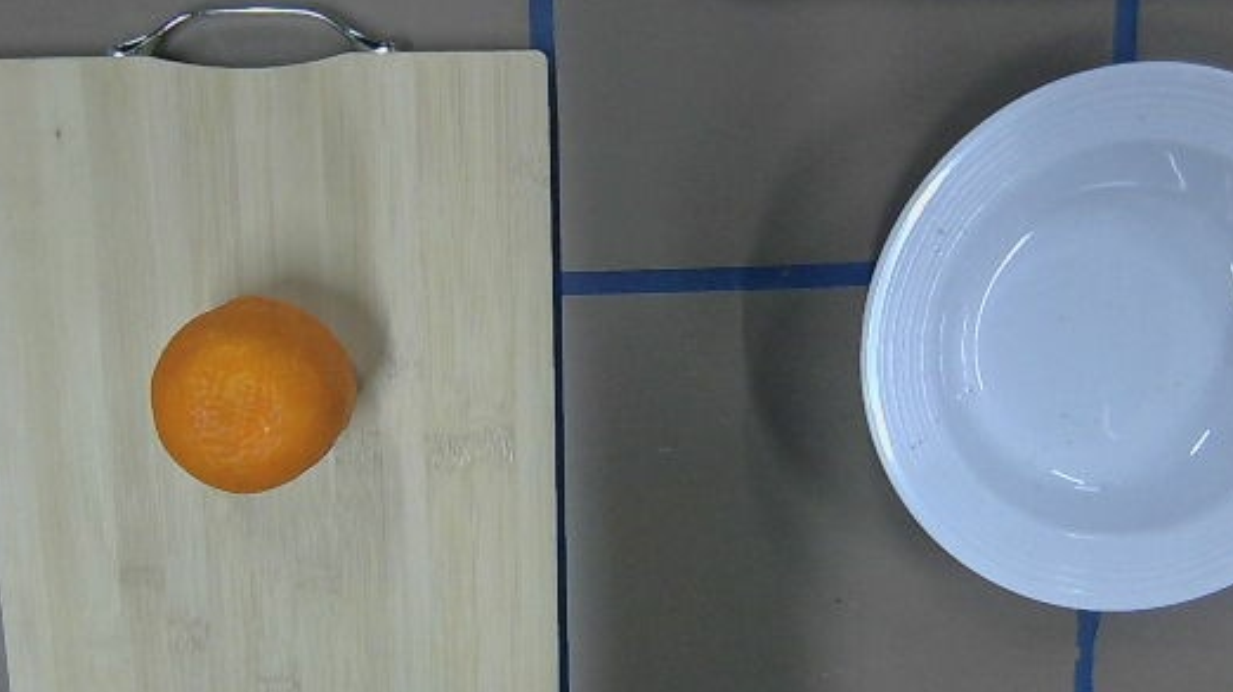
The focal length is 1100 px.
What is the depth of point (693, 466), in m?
0.48
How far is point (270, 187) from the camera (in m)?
0.44
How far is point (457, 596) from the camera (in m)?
0.47
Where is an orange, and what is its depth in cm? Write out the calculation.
Position in the image: (253, 379)
Endpoints: (166, 450), (333, 338)
Apparent size = sqrt((333 - 166)**2 + (450 - 338)**2) = 201 px
True size ~ 7.3 cm
Distance from the camera = focal length * true size / apparent size = 1100 * 7.3 / 201 = 40.0 cm
